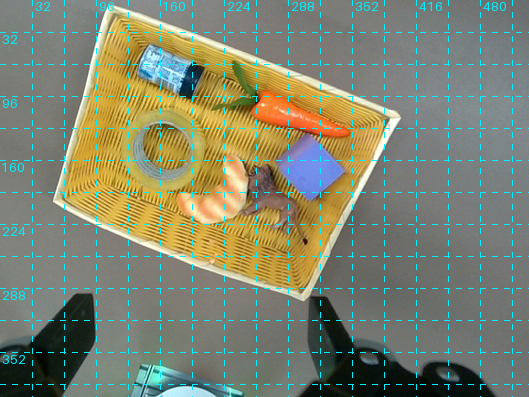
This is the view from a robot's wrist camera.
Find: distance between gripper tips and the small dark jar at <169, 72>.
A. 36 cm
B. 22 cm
A.

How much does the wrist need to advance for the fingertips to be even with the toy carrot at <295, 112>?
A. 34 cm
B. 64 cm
A.

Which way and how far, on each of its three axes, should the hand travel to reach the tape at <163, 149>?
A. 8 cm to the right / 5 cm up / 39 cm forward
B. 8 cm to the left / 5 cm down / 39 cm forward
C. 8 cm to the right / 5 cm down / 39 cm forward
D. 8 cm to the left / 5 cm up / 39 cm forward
D.

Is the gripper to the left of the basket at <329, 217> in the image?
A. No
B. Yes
B.

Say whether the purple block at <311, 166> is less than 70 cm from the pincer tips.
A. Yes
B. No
A.

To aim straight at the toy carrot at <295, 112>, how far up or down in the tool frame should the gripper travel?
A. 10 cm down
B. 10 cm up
B.

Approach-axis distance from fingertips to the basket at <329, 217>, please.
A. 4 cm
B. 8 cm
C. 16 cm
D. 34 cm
D.

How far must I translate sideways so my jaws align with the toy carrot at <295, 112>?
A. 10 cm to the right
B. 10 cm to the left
A.

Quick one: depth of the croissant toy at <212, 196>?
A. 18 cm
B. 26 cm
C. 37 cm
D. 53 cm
D.

